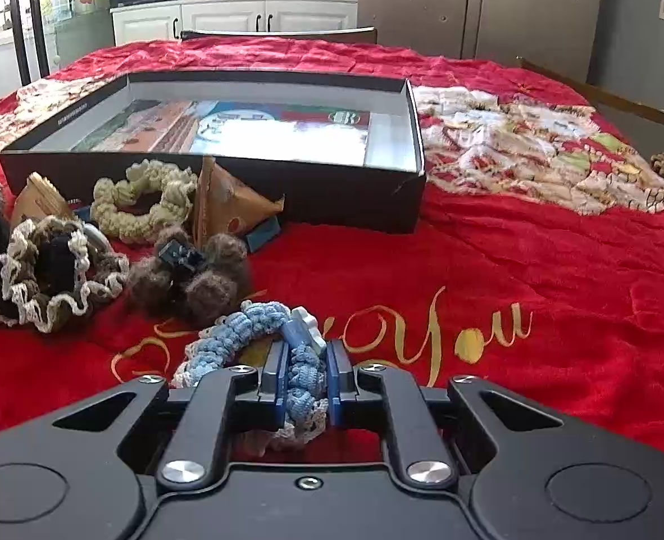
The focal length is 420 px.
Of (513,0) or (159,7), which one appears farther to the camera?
(159,7)

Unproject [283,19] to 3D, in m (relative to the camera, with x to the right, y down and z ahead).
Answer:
(-0.207, -1.135, 1.656)

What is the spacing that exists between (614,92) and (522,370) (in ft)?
4.899

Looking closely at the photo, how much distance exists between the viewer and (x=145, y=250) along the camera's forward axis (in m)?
0.218

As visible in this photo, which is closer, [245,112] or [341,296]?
[341,296]

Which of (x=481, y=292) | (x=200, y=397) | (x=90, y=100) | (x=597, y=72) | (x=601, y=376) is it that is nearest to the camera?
(x=200, y=397)

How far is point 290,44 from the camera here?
633mm

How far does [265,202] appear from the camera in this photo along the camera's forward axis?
0.223 meters

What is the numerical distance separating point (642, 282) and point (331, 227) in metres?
0.209

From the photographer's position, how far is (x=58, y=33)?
155.6 cm

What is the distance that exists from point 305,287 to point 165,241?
7.1 cm

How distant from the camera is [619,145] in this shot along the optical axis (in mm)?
393

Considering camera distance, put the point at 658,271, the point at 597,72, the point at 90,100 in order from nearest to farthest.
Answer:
the point at 658,271 < the point at 90,100 < the point at 597,72

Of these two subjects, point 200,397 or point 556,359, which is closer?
point 200,397

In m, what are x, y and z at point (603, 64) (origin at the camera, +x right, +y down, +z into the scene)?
(1.038, -0.750, 1.192)

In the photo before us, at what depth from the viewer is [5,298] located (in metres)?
0.155

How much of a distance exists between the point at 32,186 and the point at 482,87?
535 mm

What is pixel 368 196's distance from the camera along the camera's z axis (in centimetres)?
23.1

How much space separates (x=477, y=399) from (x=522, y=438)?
0.018 meters

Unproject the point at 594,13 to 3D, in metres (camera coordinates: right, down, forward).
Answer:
(0.978, -0.911, 1.087)

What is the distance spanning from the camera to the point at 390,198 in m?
0.230

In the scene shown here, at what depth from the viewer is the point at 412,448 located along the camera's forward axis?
0.208 ft

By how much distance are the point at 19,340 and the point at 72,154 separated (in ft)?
0.453
